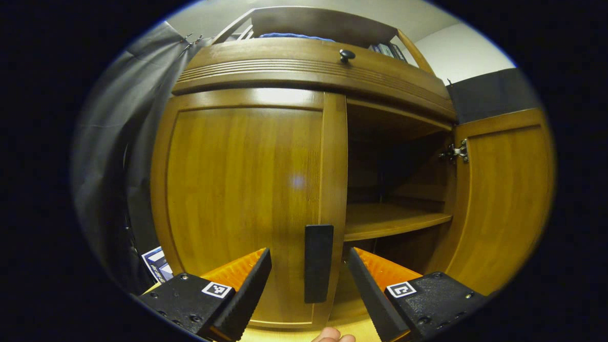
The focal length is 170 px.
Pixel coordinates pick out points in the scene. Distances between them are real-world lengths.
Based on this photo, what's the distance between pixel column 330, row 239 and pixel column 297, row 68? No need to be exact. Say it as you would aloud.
two hundred forty-six millimetres
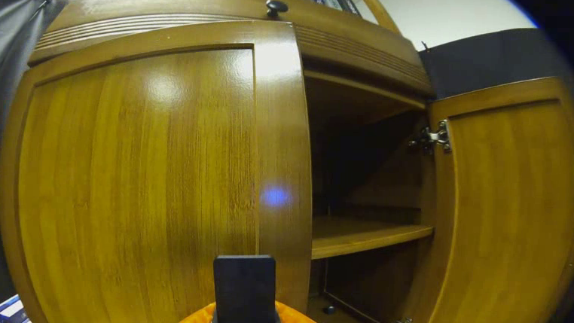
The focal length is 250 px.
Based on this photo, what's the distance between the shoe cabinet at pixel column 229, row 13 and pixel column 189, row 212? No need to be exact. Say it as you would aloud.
two hundred thirty-three millimetres
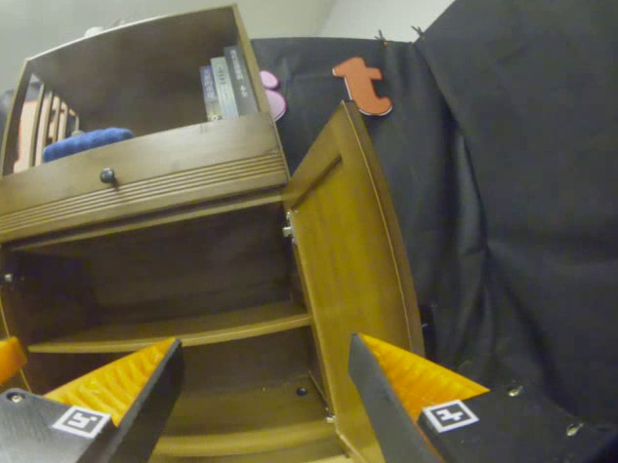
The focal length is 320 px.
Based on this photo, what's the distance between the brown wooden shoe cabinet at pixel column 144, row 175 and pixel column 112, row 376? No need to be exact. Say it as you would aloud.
four hundred twenty-five millimetres
